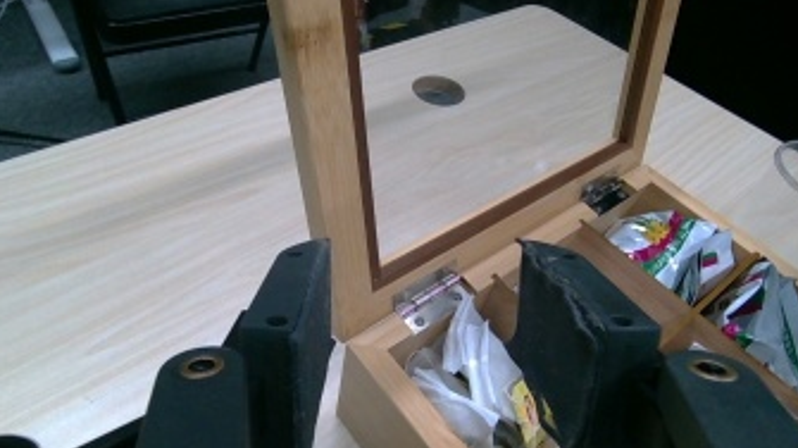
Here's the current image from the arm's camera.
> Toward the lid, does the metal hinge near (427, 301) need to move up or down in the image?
up
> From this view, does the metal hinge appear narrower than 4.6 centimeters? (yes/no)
Yes.
